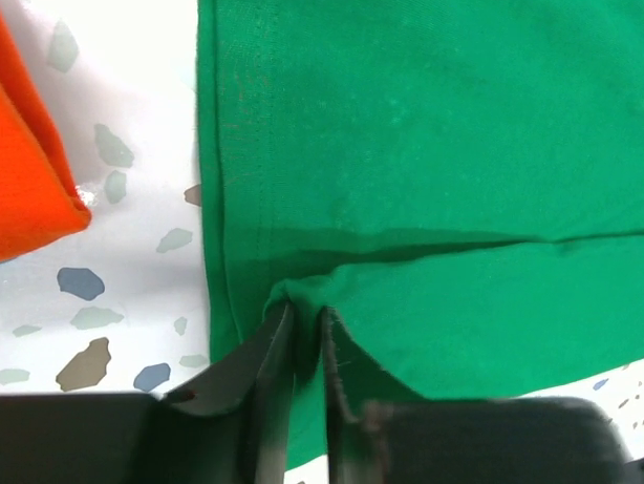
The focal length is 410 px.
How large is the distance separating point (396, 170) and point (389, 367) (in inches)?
3.95

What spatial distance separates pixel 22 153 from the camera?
97mm

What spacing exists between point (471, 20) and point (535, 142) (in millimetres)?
70

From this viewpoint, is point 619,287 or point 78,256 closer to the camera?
point 78,256

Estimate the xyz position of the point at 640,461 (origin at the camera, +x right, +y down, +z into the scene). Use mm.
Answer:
(343, 236, 427)

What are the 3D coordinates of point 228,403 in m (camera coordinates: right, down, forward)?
(-0.015, 0.026, 0.066)

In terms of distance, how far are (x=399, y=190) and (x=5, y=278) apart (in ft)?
0.497

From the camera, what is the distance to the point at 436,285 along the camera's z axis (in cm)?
20.0

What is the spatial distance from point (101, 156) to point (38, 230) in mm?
41

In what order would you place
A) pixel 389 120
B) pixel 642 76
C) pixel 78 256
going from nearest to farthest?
pixel 78 256, pixel 389 120, pixel 642 76

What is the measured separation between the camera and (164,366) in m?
0.173

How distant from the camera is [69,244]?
0.142 m

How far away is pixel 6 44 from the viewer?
10.4 centimetres

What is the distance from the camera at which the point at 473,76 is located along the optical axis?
0.571ft

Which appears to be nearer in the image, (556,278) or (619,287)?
(556,278)

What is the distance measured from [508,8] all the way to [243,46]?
0.373 ft

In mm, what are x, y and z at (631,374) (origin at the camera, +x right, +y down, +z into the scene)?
(270, 115, 345)

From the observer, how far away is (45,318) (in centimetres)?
14.8

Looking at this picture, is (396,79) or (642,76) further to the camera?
(642,76)

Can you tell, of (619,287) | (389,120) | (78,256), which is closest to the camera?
(78,256)

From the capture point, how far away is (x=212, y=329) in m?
0.171

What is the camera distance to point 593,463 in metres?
0.030

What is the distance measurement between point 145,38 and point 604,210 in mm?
253
